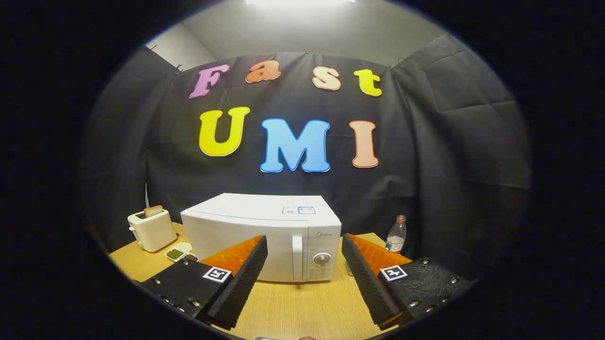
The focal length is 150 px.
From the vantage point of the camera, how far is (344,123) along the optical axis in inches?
30.54

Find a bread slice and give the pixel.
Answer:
(153, 211)

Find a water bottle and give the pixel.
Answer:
(396, 234)

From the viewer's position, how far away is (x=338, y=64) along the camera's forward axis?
30.27 inches

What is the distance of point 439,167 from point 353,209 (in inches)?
19.75

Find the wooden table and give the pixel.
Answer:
(293,307)

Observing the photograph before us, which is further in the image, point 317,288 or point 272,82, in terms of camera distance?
point 272,82

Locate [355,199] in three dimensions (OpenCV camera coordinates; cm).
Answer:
(25.3, 14.2, 76.7)

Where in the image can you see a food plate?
(179, 253)

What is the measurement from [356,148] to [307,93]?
452 mm

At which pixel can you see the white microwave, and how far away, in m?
[255,231], 0.289 m

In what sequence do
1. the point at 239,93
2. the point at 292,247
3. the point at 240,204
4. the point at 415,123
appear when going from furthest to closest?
the point at 239,93 > the point at 415,123 > the point at 240,204 > the point at 292,247

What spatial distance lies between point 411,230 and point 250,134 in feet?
3.440

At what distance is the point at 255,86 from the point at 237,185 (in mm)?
669

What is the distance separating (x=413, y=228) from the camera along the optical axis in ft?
2.125

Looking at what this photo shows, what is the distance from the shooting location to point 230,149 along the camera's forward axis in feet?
2.383

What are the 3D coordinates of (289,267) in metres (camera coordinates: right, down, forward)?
(-0.042, 0.255, 0.311)

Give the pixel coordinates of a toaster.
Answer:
(152,230)

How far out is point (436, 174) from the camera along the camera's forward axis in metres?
0.530

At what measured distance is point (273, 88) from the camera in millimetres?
741

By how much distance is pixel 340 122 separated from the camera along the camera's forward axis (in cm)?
77.4

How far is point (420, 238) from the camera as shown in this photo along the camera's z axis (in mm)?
567
